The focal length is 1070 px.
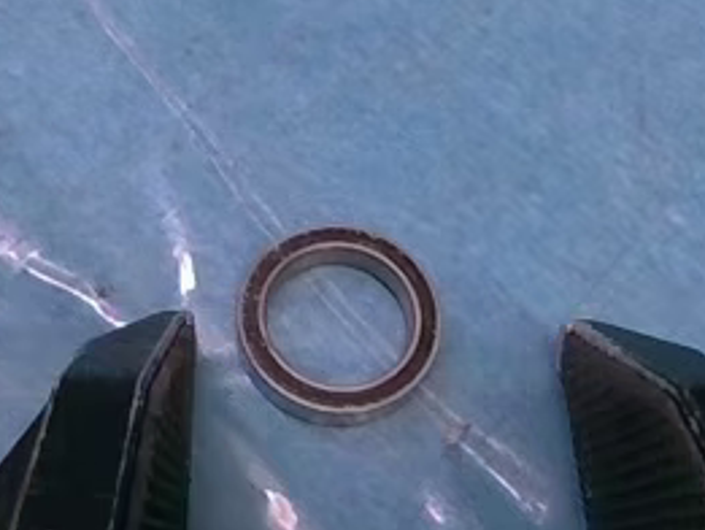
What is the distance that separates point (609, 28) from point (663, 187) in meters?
0.025

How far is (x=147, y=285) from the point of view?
11.3 cm

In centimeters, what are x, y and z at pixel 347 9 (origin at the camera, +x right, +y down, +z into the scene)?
(-0.1, -3.3, 13.6)

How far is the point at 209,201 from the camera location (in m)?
0.119

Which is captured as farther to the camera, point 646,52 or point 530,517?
point 646,52

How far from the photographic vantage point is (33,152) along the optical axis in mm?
118

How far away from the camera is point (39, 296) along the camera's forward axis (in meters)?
0.110

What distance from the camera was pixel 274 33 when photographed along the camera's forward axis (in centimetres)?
13.2

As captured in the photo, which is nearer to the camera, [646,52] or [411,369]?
[411,369]

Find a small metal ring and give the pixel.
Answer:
(341, 323)

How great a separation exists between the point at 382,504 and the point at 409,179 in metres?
0.039

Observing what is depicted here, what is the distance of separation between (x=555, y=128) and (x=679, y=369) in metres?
0.051

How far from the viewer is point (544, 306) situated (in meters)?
0.121

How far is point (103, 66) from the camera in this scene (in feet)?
0.410

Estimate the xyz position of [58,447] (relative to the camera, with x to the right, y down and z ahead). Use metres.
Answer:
(-0.022, 0.014, 0.079)

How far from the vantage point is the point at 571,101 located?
136 millimetres

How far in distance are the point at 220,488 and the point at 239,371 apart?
12 mm

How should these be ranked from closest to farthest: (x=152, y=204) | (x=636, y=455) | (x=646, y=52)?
(x=636, y=455) → (x=152, y=204) → (x=646, y=52)
